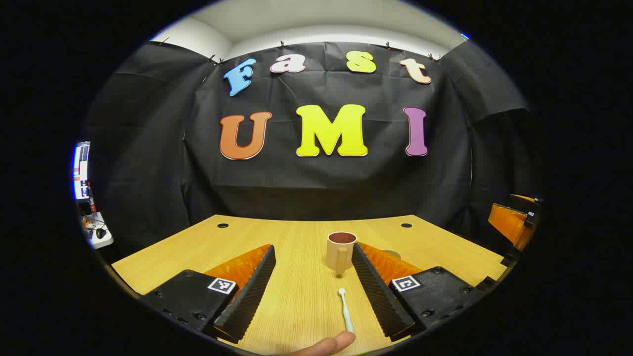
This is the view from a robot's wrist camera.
### Give me the range from the camera to the wooden desktop @ x=297, y=276. Measure in inches. Answer in a sentence.
The wooden desktop @ x=297, y=276 sits about 11.8 inches away.

### Camera-to-beige cup @ x=340, y=250 range in inches? Answer in a sentence.
Its depth is about 11.3 inches.

### Report the depth value at the point at x=273, y=112. Measure in inches. Answer in a sentence.
I'd say 27.7 inches.

### At what distance from the camera does the point at x=353, y=172 appear in inches? Tell me briefly.
Roughly 27.2 inches from the viewpoint.

### The point at x=324, y=75 — depth in inches? Tell me briefly.
Around 26.9 inches.

